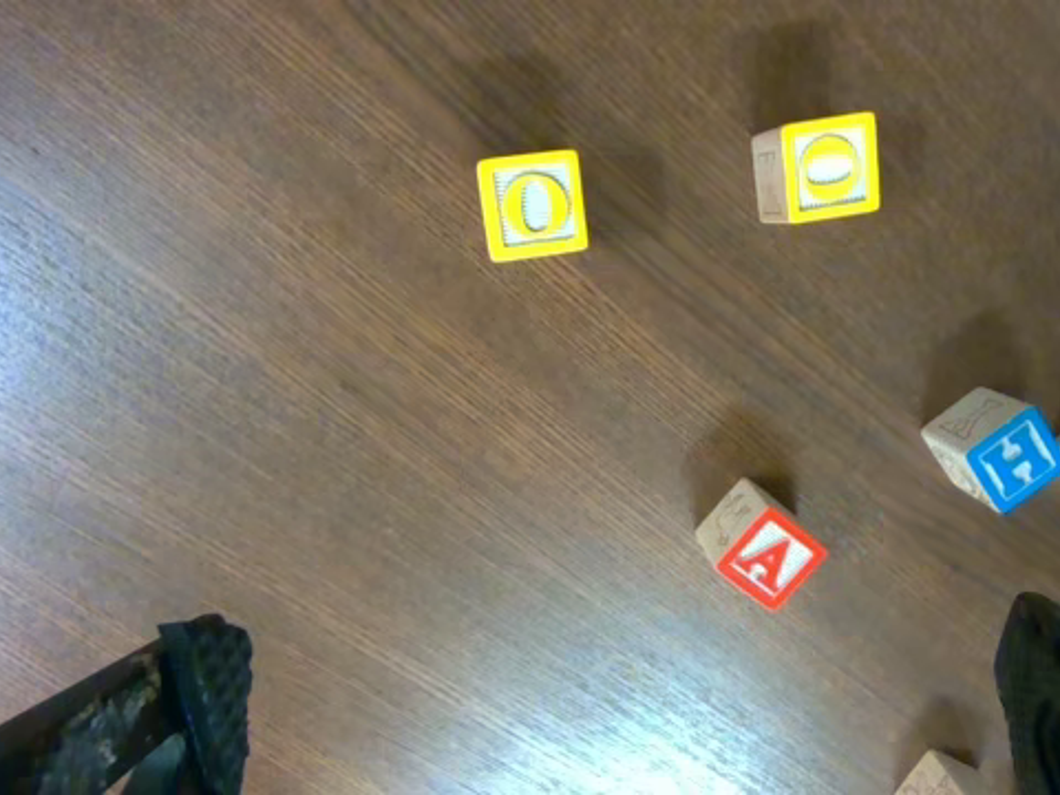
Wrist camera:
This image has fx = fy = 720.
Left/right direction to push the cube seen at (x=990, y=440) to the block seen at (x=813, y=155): left.
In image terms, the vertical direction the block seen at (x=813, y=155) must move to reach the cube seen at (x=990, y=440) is down.
